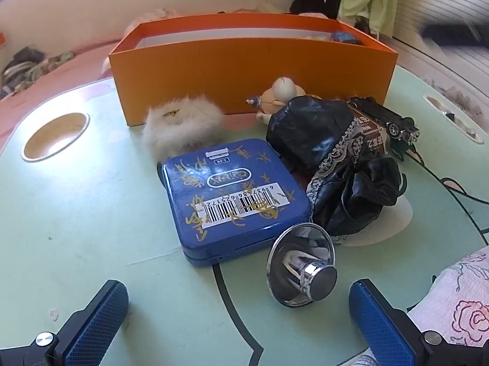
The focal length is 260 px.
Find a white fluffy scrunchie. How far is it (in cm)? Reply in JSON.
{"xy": [188, 124], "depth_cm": 15.4}
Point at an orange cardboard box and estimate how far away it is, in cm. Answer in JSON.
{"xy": [226, 58], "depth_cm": 15.5}
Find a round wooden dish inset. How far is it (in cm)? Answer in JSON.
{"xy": [58, 133], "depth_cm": 21.2}
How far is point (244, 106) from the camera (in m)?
0.19
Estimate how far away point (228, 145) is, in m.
0.15
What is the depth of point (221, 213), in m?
0.12
